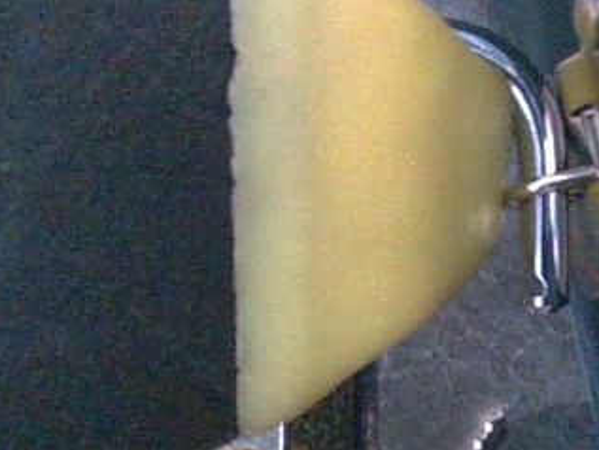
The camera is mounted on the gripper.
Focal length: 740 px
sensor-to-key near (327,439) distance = 7.4 cm
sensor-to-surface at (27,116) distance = 4.5 cm
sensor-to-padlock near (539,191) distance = 7.2 cm
